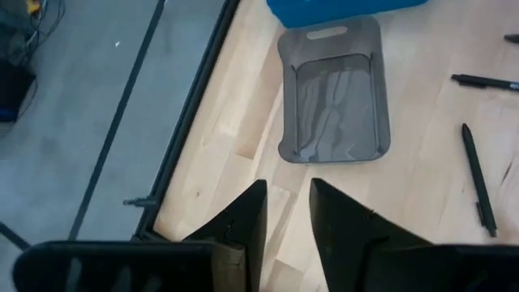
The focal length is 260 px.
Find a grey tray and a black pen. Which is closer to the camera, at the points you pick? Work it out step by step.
Grey tray: at (336, 121), depth ≈ 41.6 cm
Black pen: at (483, 207), depth ≈ 32.6 cm
Depths: 32.6 < 41.6
Answer: black pen
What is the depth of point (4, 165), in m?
2.23
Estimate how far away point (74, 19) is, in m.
2.25
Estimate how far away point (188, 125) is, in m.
0.51
